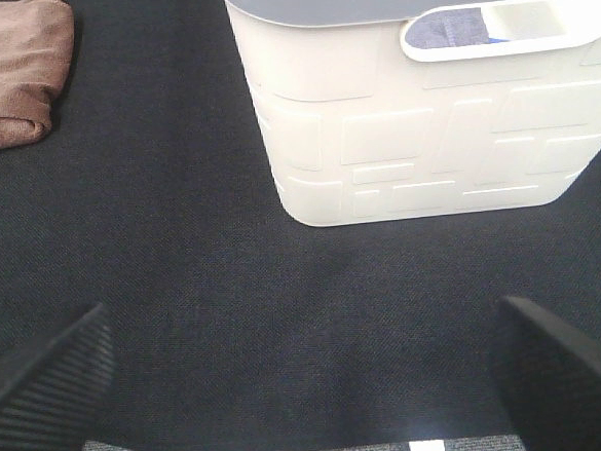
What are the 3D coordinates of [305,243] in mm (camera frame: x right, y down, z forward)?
(4, 14, 380)

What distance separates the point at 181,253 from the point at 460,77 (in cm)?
23.2

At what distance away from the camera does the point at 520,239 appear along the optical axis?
376 millimetres

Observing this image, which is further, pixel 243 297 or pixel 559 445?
pixel 243 297

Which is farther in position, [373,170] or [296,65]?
[373,170]

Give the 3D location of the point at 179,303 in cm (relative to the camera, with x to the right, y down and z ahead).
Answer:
(-8.4, 5.4, 36.0)

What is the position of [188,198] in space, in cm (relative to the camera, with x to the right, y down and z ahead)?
(-8.8, -2.1, 40.5)

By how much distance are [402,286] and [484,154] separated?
107mm

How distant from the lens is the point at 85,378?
0.096 m

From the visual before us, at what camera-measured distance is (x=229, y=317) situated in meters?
0.353

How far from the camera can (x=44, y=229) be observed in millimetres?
396

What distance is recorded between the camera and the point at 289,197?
1.171ft

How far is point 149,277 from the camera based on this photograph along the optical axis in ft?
1.217

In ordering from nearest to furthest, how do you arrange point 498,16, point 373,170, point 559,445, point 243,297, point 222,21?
point 559,445
point 373,170
point 243,297
point 498,16
point 222,21

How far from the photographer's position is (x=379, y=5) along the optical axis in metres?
0.198

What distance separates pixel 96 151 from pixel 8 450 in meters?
0.393

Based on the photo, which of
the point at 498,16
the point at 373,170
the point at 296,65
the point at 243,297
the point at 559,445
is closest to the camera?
the point at 559,445

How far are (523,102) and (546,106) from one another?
0.050 feet

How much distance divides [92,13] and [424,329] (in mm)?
453

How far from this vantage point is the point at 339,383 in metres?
0.329

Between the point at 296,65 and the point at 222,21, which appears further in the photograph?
the point at 222,21

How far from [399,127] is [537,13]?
0.212 meters

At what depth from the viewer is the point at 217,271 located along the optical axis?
0.371 m
